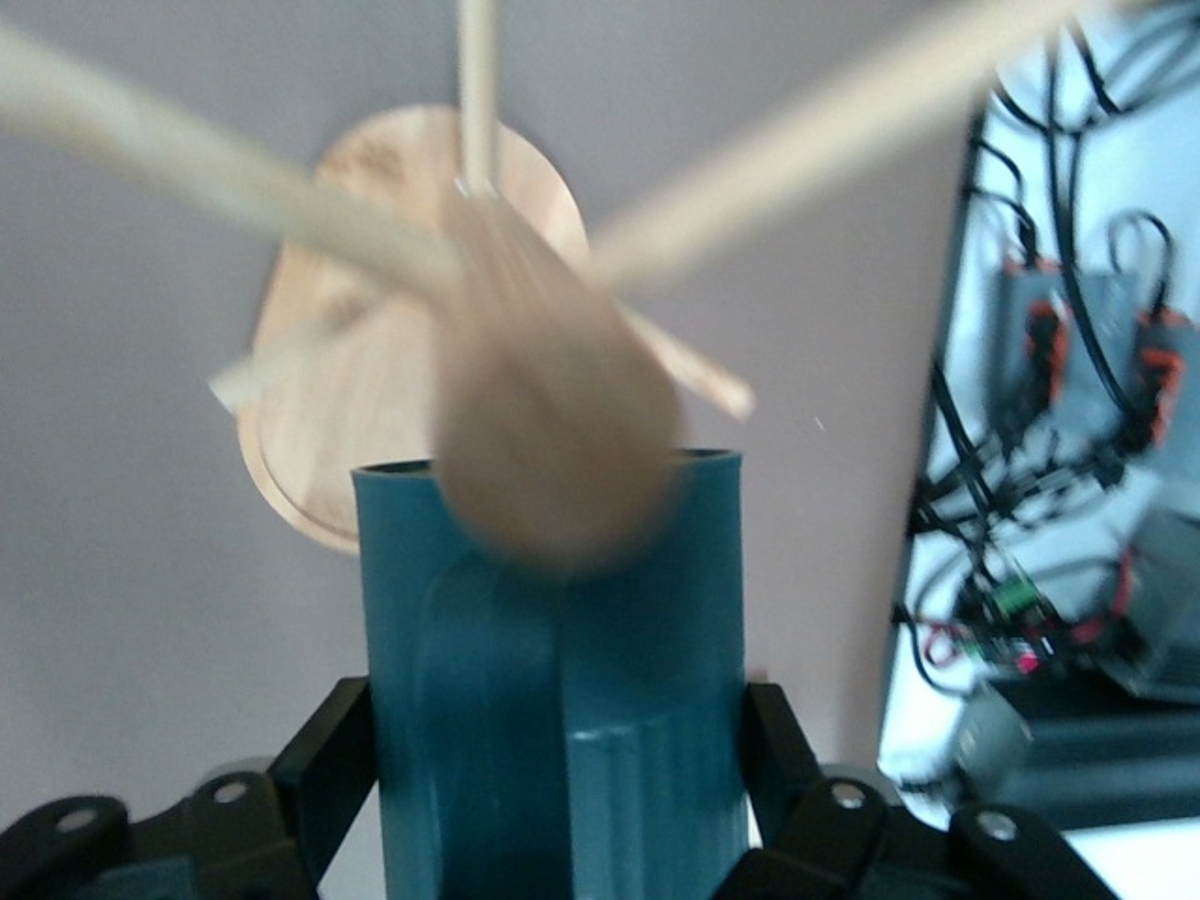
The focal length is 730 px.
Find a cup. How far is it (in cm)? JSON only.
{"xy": [552, 677], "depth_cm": 9.8}
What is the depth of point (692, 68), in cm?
32.2
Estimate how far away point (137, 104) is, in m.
0.286
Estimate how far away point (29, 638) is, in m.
0.367
